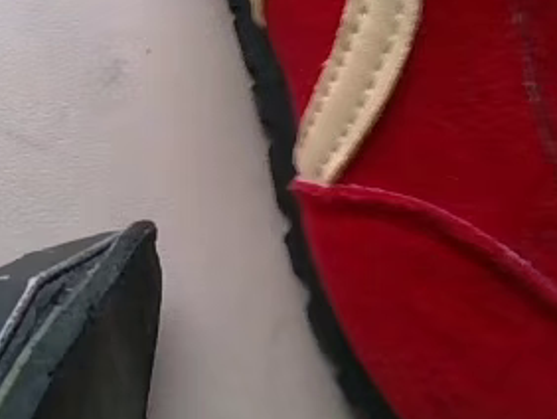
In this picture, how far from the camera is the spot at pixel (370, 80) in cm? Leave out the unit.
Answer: 10.1
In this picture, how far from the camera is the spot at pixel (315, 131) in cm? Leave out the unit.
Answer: 10.9
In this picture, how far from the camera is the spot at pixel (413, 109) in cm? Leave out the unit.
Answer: 9.8
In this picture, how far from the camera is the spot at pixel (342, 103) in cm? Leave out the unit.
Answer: 10.4
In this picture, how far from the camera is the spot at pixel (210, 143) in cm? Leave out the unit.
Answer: 12.5
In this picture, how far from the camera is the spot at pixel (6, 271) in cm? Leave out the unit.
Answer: 8.2
